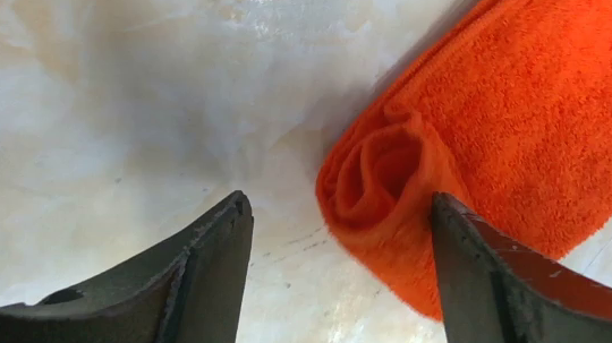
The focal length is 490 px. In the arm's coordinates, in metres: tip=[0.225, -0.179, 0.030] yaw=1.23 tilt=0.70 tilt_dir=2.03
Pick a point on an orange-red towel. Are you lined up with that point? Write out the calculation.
Orange-red towel: at (537, 112)
Where the gripper would land if it went straight down: (309, 178)
Error right in the picture ≈ 0.095 m
Error up in the picture ≈ 0.011 m
Picture right, in the arm's axes = (cos(yaw), sin(yaw)) = (cos(1.23), sin(1.23)) = (0.334, 0.942)
Picture up, in the arm's axes = (-sin(yaw), cos(yaw)) = (-0.942, 0.334)
Move = error right × picture right + error up × picture up = 0.095 × (0.334, 0.942) + 0.011 × (-0.942, 0.334) = (0.021, 0.093) m
Target = tip + move = (0.225, -0.179) + (0.021, 0.093) = (0.246, -0.086) m
Length of the move = √(0.021² + 0.093²) = 0.095 m
Lined up (within 0.02 m)? 0.095 ≥ 0.02, so no
